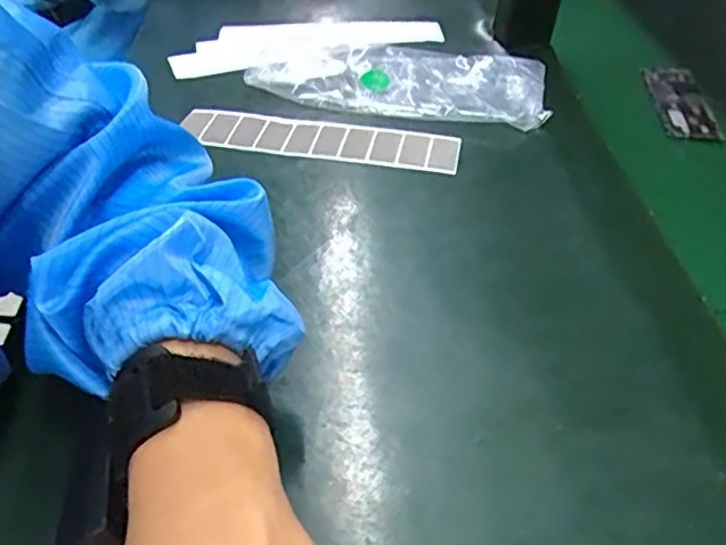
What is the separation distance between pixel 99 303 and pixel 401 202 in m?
0.240

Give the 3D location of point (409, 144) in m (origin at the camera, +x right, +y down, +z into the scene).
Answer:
(0.036, -0.098, 0.493)

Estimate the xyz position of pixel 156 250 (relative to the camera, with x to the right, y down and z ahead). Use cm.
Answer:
(-8.0, -0.9, 25.3)

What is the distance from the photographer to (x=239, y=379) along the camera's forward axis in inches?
9.55

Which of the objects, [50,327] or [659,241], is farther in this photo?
[659,241]

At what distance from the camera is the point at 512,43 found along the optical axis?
1.961ft

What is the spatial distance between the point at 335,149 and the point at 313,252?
0.118 m

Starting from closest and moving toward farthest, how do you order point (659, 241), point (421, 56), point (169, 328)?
point (169, 328) < point (659, 241) < point (421, 56)

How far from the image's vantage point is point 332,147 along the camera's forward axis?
0.492 m

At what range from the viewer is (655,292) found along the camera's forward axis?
395 mm

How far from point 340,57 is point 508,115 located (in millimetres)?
158

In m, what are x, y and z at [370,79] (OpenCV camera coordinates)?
(0.007, -0.164, 0.550)

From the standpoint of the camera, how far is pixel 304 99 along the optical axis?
0.534 m

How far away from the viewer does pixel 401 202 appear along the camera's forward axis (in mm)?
448

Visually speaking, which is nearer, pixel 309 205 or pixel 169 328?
pixel 169 328

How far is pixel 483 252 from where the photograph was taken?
43.0 centimetres

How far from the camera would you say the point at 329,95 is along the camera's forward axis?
1.761 ft

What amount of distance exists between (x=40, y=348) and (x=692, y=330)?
1.109 feet

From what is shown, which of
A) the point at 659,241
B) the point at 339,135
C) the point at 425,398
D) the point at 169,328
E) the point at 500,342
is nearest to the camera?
the point at 169,328

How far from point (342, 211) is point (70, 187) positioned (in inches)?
6.97

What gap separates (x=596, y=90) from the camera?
66.2cm

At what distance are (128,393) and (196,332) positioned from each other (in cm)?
3.4

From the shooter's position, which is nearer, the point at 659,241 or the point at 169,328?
the point at 169,328
